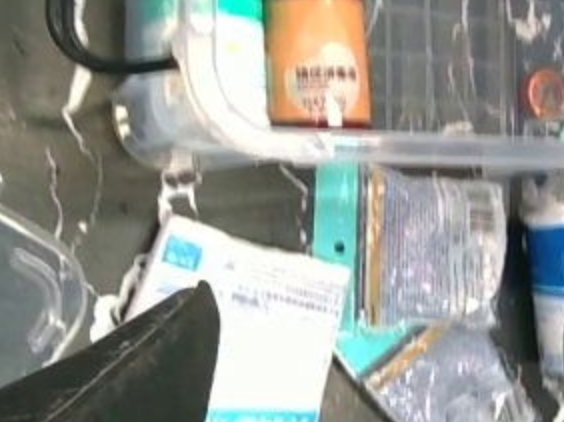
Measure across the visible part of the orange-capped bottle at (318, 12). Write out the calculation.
True span ≈ 3.8 cm
Opposite edges: (266, 15), (362, 11)
Span in the image = √((362 - 266)² + (15 - 11)²) = 96 px
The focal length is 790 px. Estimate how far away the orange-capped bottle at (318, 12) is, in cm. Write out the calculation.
Distance from the camera = focal length · true span / span in the image = 790 · 3.8 / 96 = 31.3 cm
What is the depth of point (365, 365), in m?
0.35
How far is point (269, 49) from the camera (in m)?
0.30
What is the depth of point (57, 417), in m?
0.09
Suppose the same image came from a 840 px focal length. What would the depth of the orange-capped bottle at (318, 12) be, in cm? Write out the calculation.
Distance from the camera = focal length · true span / span in the image = 840 · 3.8 / 96 = 33.2 cm
